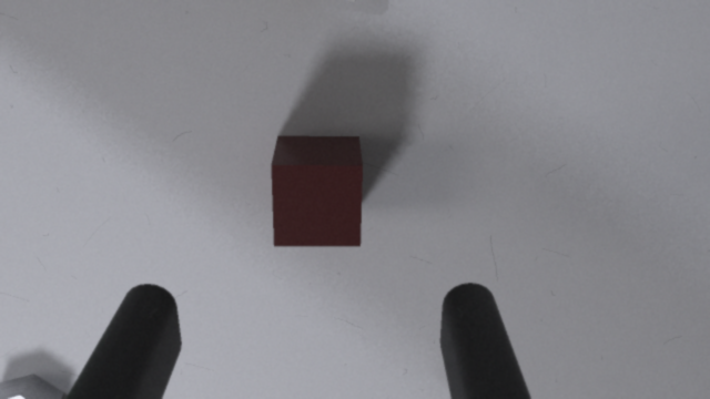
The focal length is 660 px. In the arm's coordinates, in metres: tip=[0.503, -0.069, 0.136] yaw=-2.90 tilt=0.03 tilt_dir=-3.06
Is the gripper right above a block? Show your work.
Block: at (316, 191)
Where the gripper would land: (315, 216)
Offset right in the picture ≈ 0.000 m
Offset up in the picture ≈ 0.009 m
Picture right, in the arm's axes = (cos(yaw), sin(yaw)) = (cos(-2.90), sin(-2.90)) = (-0.971, -0.239)
Picture up, in the arm's axes = (-sin(yaw), cos(yaw)) = (0.239, -0.971)
Move = offset right * picture right + offset up * picture up = 0.000 * (-0.971, -0.239) + 0.009 * (0.239, -0.971) = (0.002, -0.009) m
New position = tip + move = (0.503, -0.069) + (0.002, -0.009) = (0.505, -0.078) m
Distance to move = sqrt(0.002^2 + (-0.009)^2) = 0.009 m
Lined up (within 0.02 m)? 0.009 < 0.02, so yes
